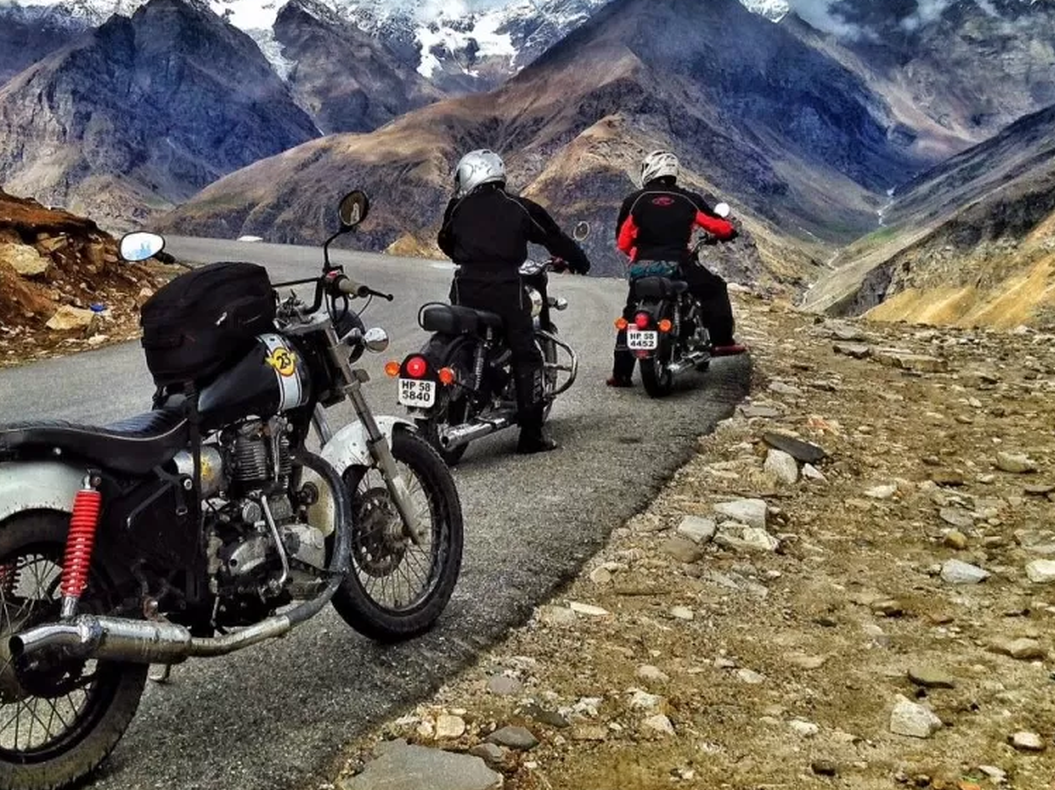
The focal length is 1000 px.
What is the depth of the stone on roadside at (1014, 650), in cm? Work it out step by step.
Edges: (988, 649), (1046, 649)
True span ~ 29.1 cm
Apparent span = 1046 - 988 = 58 px
Depth = focal length * true span / apparent span = 1000 * 29.1 / 58 = 501.7 cm
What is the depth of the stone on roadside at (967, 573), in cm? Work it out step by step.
Edges: (941, 566), (985, 580)
True span ~ 28.6 cm
Apparent span = sqrt((985 - 941)**2 + (580 - 566)**2) = 46 px
Depth = focal length * true span / apparent span = 1000 * 28.6 / 46 = 621.7 cm
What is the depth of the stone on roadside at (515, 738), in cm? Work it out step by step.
Edges: (492, 731), (537, 744)
True span ~ 19.8 cm
Apparent span = sqrt((537 - 492)**2 + (744 - 731)**2) = 47 px
Depth = focal length * true span / apparent span = 1000 * 19.8 / 47 = 421.3 cm
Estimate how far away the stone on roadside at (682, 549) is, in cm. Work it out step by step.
Edges: (662, 543), (702, 557)
True span ~ 27.3 cm
Apparent span = sqrt((702 - 662)**2 + (557 - 543)**2) = 42 px
Depth = focal length * true span / apparent span = 1000 * 27.3 / 42 = 650.0 cm
